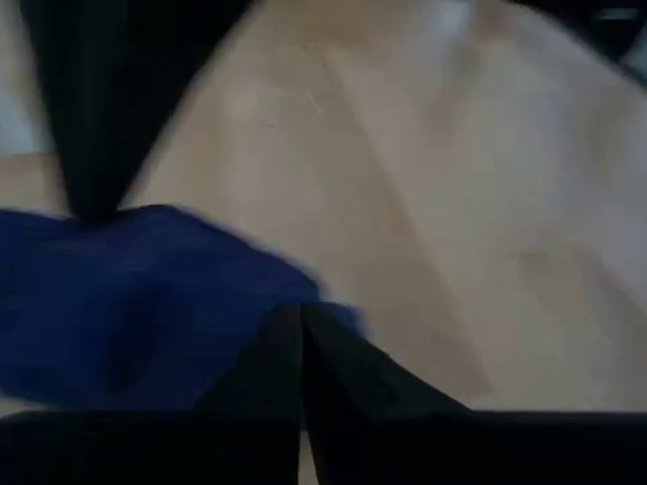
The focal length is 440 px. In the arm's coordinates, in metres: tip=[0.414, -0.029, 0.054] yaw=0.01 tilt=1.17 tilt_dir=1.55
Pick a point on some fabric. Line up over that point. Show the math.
Fabric: at (115, 310)
Going straight down, the gripper lands at: (279, 417)
Error right in the image ≈ -0.046 m
Error up in the image ≈ 0.000 m
Image right, in the arm's axes = (cos(yaw), sin(yaw)) = (cos(0.01), sin(0.01)) = (1.000, 0.010)
Image up, in the arm's axes = (-sin(yaw), cos(yaw)) = (-0.010, 1.000)
Move = error right × image right + error up × image up = -0.046 × (1.000, 0.010) + 0.000 × (-0.010, 1.000) = (-0.046, 0.000) m
Target = tip + move = (0.414, -0.029) + (-0.046, 0.000) = (0.368, -0.029) m
Distance to move = √((-0.046)² + 0.000²) = 0.046 m
Lined up already (within 0.02 m)? 0.046 ≥ 0.02, so no
